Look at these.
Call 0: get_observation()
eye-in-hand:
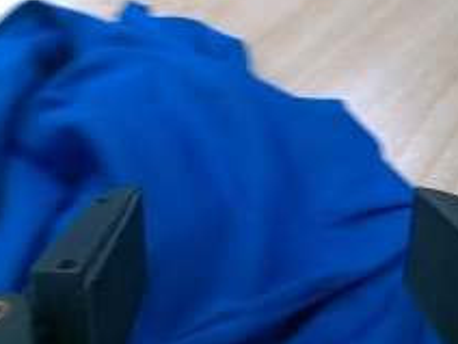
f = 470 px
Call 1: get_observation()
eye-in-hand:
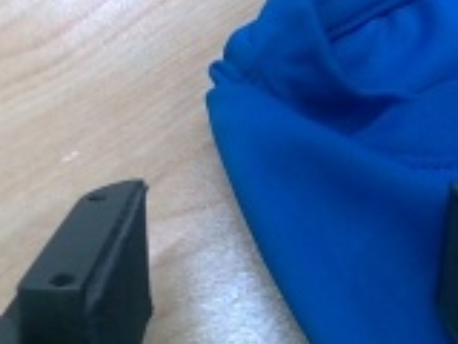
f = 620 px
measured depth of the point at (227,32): 14.0 cm
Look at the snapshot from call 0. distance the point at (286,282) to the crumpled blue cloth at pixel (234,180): 3.4 cm
